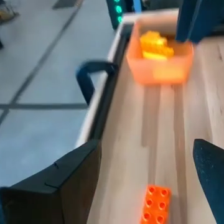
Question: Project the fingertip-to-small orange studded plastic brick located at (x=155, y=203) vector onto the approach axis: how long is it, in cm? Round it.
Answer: 10 cm from the fingertips.

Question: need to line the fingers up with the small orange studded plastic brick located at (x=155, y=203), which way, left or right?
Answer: Right, I think.

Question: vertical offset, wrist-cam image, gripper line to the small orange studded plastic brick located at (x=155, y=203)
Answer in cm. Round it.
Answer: Should be 14 cm down.

